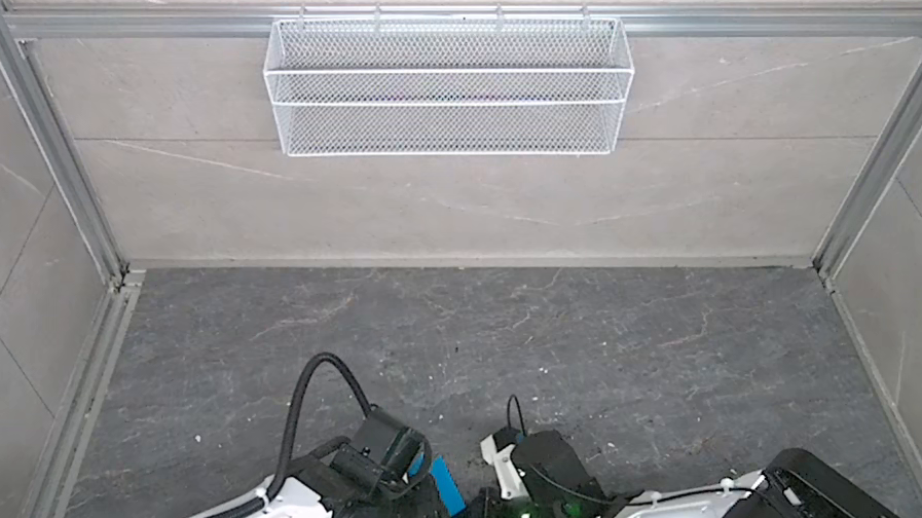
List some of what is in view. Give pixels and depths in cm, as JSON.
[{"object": "white wire mesh basket", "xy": [369, 97], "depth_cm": 103.0}]
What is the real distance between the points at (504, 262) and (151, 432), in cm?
61.2
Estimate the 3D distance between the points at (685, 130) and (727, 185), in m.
0.13
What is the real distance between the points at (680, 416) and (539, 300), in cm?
28.4
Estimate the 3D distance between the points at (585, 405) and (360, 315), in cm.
37.3
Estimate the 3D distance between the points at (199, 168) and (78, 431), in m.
0.42
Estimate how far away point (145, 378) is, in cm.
109.0
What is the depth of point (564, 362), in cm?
111.4
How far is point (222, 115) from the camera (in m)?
1.06
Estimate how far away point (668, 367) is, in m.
1.11
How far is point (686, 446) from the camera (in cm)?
101.9
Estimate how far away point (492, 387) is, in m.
1.08
